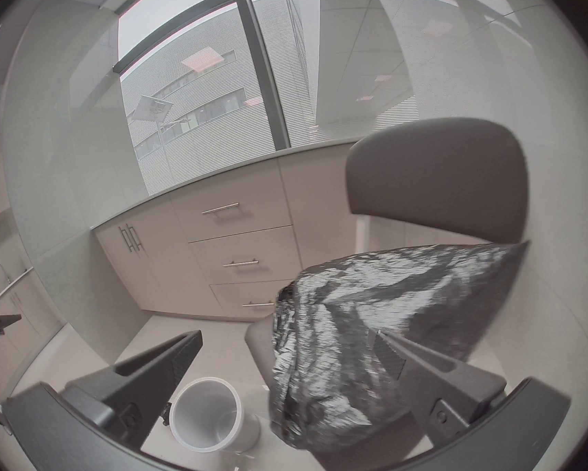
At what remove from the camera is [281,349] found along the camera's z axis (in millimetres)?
265

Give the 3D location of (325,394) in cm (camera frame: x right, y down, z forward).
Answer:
(4.0, 18.4, 16.2)

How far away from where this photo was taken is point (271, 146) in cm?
90.7

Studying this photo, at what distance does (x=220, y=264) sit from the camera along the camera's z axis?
698mm

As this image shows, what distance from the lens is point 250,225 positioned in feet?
1.994

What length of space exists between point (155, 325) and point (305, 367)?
1339mm

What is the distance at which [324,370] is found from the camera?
0.187 m

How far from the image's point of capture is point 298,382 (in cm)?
19.3

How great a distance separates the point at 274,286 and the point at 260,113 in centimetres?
87.8

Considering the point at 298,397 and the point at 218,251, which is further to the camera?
the point at 218,251

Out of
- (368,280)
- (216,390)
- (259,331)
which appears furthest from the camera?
(216,390)

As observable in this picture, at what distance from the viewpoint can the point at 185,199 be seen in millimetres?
588

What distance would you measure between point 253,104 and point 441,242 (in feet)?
3.568

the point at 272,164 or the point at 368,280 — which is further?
the point at 272,164

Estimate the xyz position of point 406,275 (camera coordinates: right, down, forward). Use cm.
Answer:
(16.8, 5.8, 23.9)

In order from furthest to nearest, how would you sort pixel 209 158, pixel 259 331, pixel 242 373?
pixel 209 158
pixel 242 373
pixel 259 331

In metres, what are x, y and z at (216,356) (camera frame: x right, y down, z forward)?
(-0.386, 0.609, 0.730)

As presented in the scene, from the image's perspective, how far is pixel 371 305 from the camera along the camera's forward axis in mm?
226

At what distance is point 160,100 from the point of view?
824 mm

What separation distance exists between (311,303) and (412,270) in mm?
171

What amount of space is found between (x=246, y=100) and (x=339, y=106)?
497mm

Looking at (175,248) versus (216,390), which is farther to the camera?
(175,248)

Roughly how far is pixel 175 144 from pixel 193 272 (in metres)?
0.887
